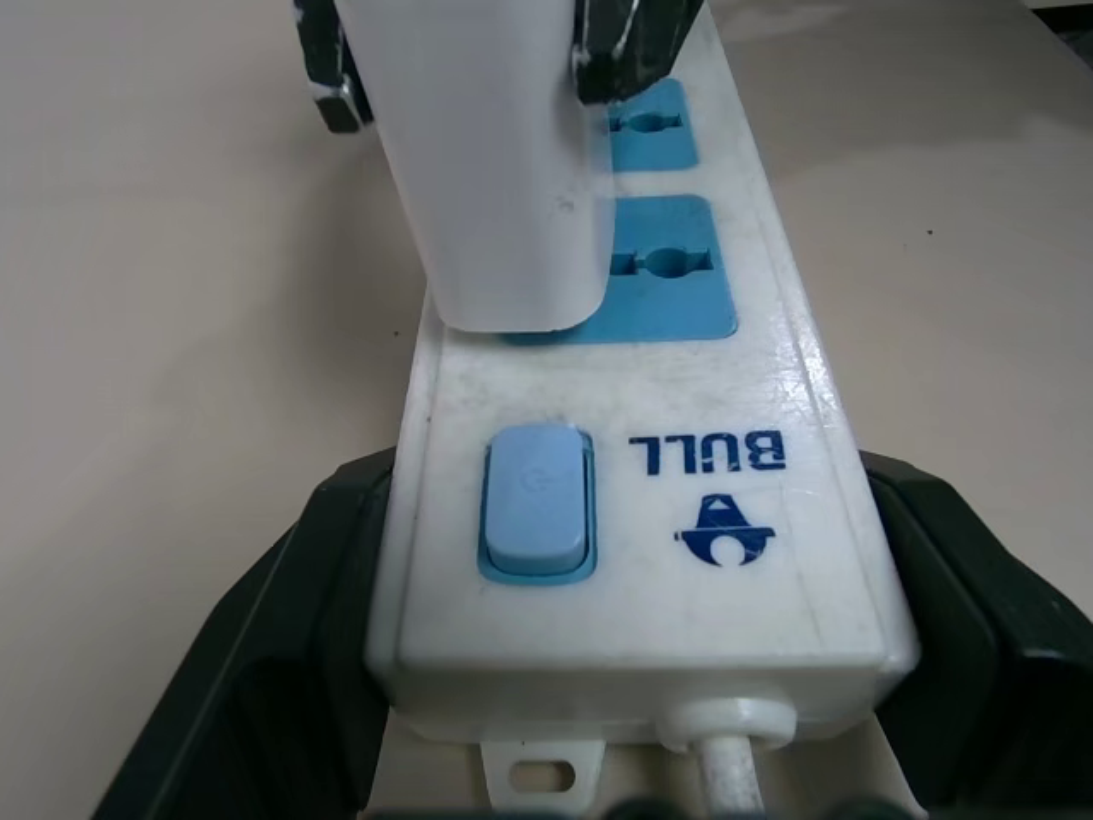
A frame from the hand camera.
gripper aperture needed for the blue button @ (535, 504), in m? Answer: 0.012
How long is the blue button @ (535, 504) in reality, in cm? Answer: 1.8
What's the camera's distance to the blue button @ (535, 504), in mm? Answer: 73
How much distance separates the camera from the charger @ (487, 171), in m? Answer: 0.068
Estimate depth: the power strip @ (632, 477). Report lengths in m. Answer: 0.078
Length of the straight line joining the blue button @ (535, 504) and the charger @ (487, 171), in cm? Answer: 3.5
